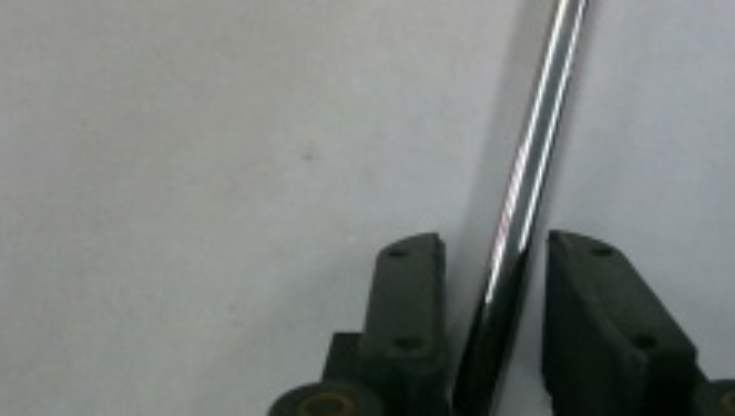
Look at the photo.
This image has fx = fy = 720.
[INFO] the point at (8, 58) depth value: 12 cm.
[INFO] the rod at (543, 94) depth (from camera): 11 cm.
[INFO] the point at (603, 21) observed depth: 11 cm.
[INFO] depth at the point at (227, 214): 11 cm.
[INFO] the point at (394, 171) observed depth: 11 cm.
[INFO] shallower of the point at (154, 151) and the point at (430, 304): The point at (430, 304).
